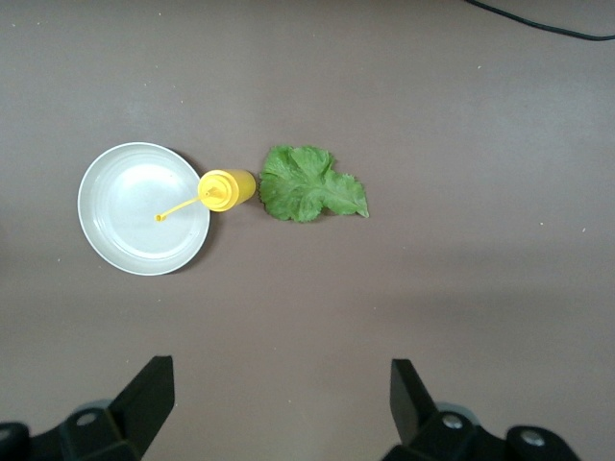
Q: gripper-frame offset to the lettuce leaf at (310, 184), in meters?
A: right 0.016m, up 0.084m, forward 0.395m
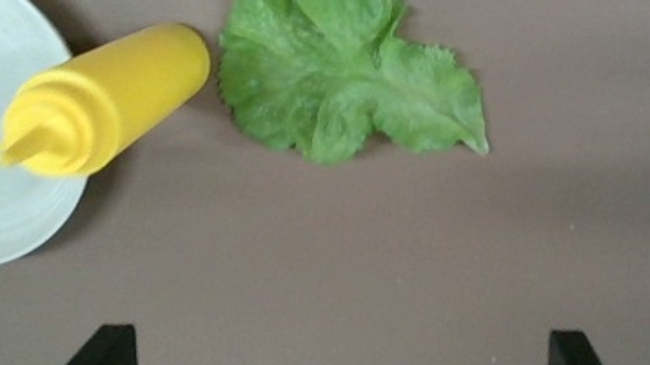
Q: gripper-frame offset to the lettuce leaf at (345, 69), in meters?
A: left 0.015m, up 0.042m, forward 0.255m
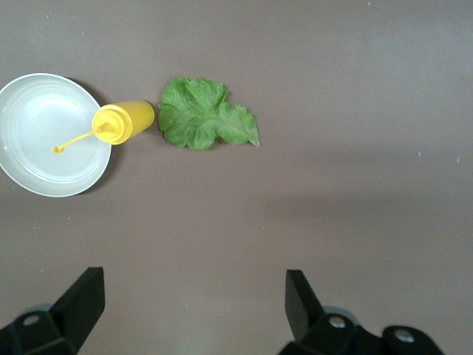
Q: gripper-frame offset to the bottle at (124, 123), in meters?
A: left 0.096m, up 0.083m, forward 0.207m
